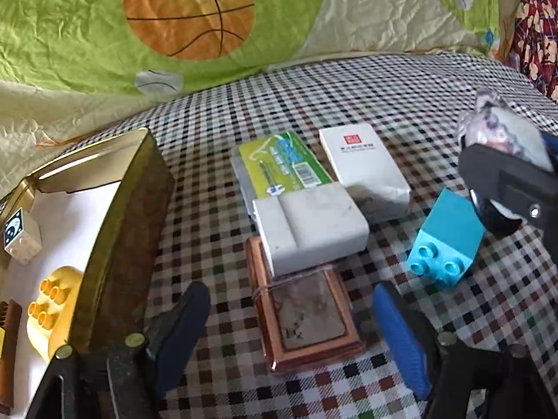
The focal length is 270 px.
Looking from the camera, where would a wedge on the white block at (310, 227) stop it from drifting sideways into the blue toy brick at (451, 234), left or right? right
To crop away whatever lies beyond the white block at (310, 227), on the side opposite the blue toy brick at (451, 234), which edge of the image would you trim, right or left? left
